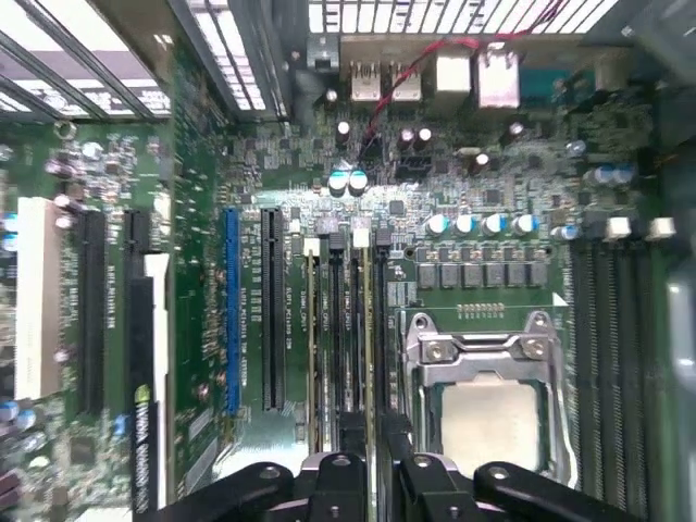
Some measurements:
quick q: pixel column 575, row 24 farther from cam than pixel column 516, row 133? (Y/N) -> N.
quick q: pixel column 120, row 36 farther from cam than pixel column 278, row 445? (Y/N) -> N.
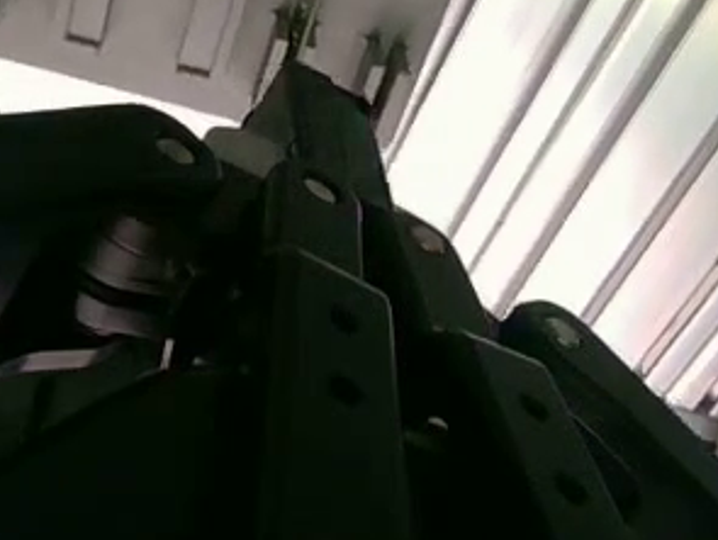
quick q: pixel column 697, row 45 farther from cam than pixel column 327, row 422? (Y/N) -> Y.
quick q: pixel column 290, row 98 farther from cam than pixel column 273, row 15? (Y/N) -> N.
